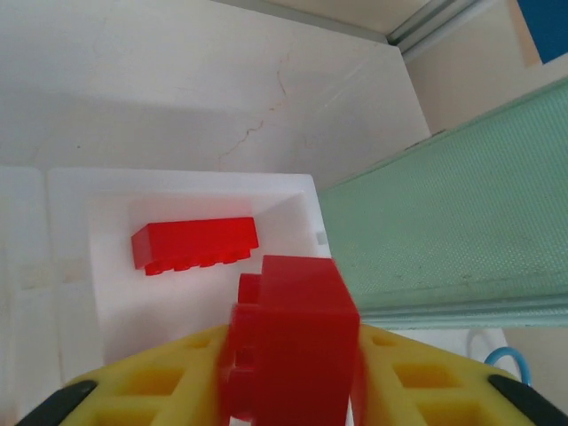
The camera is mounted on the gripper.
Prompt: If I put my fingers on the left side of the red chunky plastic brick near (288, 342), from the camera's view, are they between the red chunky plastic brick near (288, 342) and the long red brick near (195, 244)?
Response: yes

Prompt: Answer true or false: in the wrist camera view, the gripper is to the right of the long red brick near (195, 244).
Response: true

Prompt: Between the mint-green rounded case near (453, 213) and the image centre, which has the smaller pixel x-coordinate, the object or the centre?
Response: the centre

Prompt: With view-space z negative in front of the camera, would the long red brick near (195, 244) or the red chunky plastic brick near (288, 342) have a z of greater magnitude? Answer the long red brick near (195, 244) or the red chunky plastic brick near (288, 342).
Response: the long red brick

